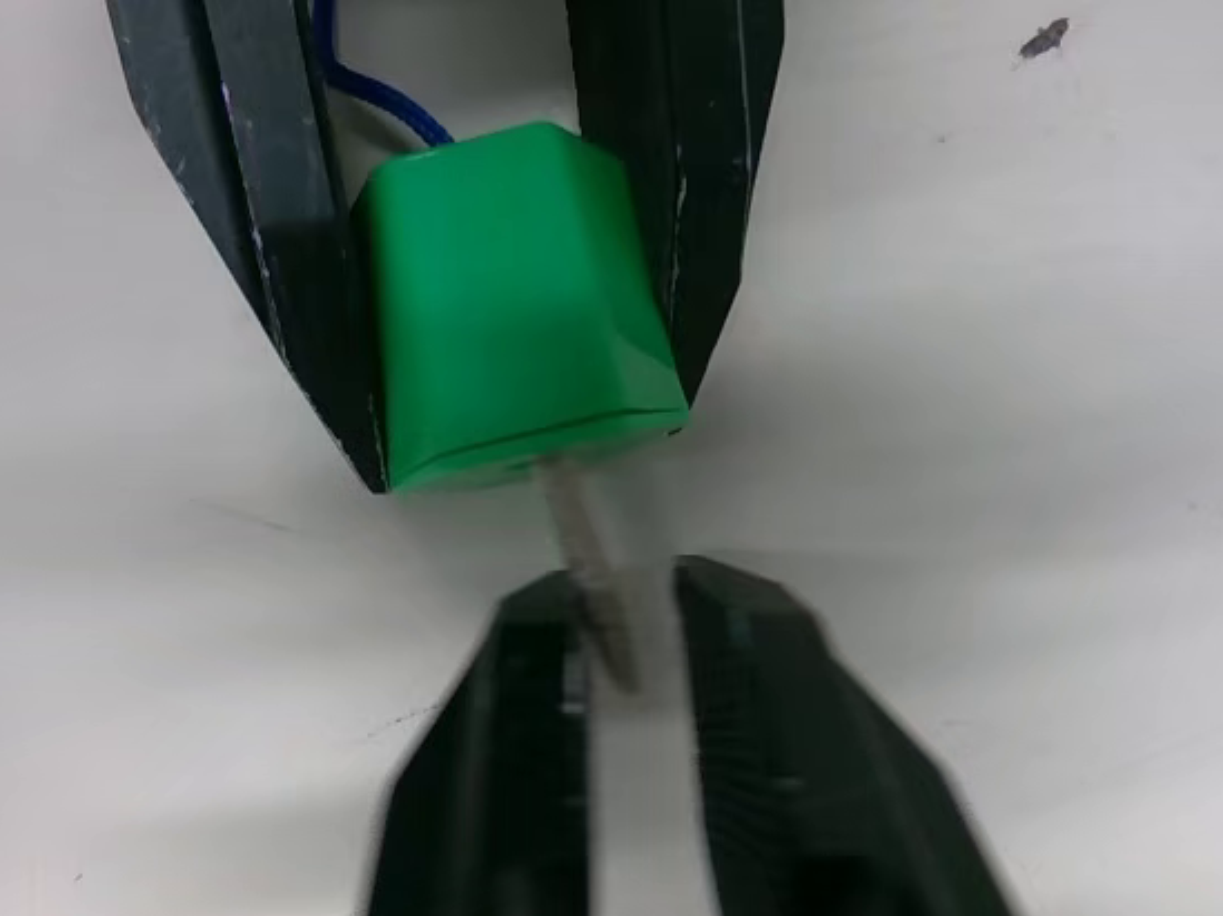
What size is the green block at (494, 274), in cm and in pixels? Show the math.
Actual span ≈ 2.9 cm
Edges: (461, 144), (541, 455)
Apparent span = √((541 - 461)² + (455 - 144)²) = 321 px
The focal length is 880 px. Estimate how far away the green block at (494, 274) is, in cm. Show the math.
Distance = focal length × actual span / apparent span = 880 × 2.9 / 321 = 8.0 cm
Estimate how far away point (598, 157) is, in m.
0.085
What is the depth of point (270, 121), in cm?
7.6
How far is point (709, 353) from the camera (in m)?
0.092
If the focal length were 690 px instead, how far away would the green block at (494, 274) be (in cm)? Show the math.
Distance = focal length × actual span / apparent span = 690 × 2.9 / 321 = 6.2 cm
